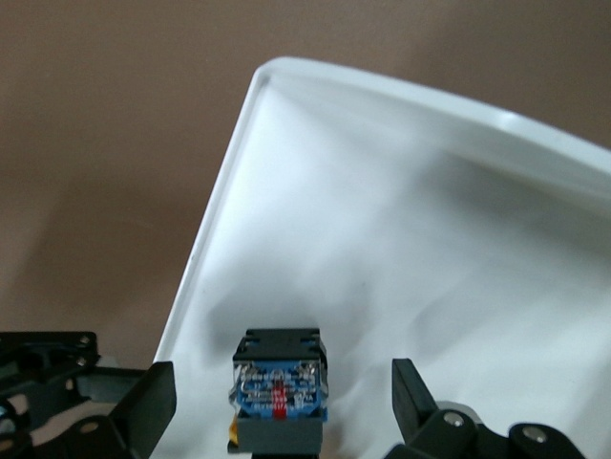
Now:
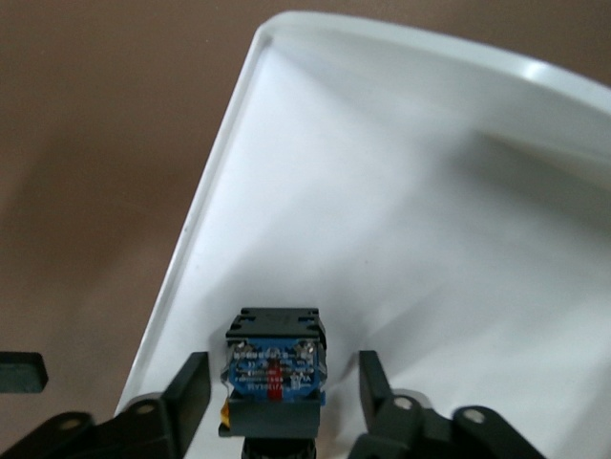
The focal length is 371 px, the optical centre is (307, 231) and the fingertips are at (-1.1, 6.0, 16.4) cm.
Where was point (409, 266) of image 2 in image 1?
[404, 286]
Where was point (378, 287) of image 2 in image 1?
[375, 305]
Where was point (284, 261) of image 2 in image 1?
[285, 285]
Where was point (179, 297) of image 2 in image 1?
[187, 321]
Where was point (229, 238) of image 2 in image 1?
[234, 266]
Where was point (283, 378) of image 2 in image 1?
[287, 398]
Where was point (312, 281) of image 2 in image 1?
[313, 303]
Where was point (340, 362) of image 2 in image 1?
[342, 378]
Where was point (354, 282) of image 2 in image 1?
[353, 302]
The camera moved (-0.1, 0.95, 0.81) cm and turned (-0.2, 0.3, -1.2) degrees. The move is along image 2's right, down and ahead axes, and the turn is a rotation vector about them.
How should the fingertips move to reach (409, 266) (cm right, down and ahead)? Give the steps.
In image 1: (404, 286)
Lens distortion: small
Without the rotation = (404, 286) rotated by (0.2, -0.3, 1.2) degrees = (401, 287)
Disparity in y = 287 − 266 = 21 px
Pixels from centre = 287 − 231 = 56 px
Depth = (focal length × move down − pixels from centre × move ahead) ÷ disparity = (371 × 0.95 − 56 × 0.81) ÷ 21 = (352.45 − 45.36) ÷ 21 = 307.09 ÷ 21 = 14.6 cm
Right of the camera = (x − centre x) × depth ÷ focal length = (409 − 307) × 14.6 ÷ 371 = 4.0 cm
Down from the camera = (y − centre y) × depth ÷ focal length = (266 − 231) × 14.6 ÷ 371 = 1.4 cm
From the fingertips = (right, down, depth) − fingertips = (4.0, 1.4, 14.6) − (-1.1, 6.0, 16.4) = (5.1, -4.6, -1.8) cm
If I closed now, would that point be between the fingertips? no
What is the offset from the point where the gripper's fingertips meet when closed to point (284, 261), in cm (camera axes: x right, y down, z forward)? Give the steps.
In image 1: (285, 285)
Lens distortion: small
Without the rotation = (285, 285) rotated by (0.2, -0.3, 1.2) degrees = (282, 283)
Disparity in y = 283 − 261 = 22 px
Pixels from centre = 283 − 231 = 52 px
Depth = (focal length × move down − pixels from centre × move ahead) ÷ disparity = (371 × 0.95 − 52 × 0.81) ÷ 22 = (352.45 − 42.12) ÷ 22 = 310.33 ÷ 22 = 14.1 cm
Right of the camera = (x − centre x) × depth ÷ focal length = (284 − 307) × 14.1 ÷ 371 = -0.9 cm
Down from the camera = (y − centre y) × depth ÷ focal length = (261 − 231) × 14.1 ÷ 371 = 1.1 cm
From the fingertips = (right, down, depth) − fingertips = (-0.9, 1.1, 14.1) − (-1.1, 6.0, 16.4) = (0.2, -4.9, -2.3) cm
If I closed now, would that point be between the fingertips? no
